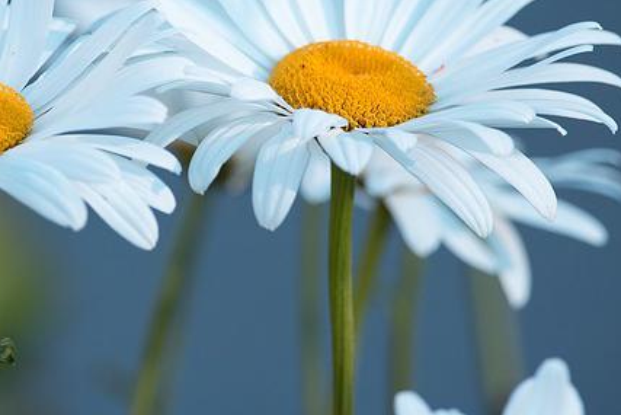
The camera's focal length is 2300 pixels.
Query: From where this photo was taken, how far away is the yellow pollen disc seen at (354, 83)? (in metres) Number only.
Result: 0.290
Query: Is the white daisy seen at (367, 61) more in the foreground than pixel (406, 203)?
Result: Yes
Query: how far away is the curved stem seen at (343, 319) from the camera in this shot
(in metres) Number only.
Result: 0.279
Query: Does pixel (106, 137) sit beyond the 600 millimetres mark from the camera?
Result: No
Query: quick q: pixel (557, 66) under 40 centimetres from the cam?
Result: Yes
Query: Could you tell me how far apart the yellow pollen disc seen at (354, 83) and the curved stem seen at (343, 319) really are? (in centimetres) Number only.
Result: 3.1
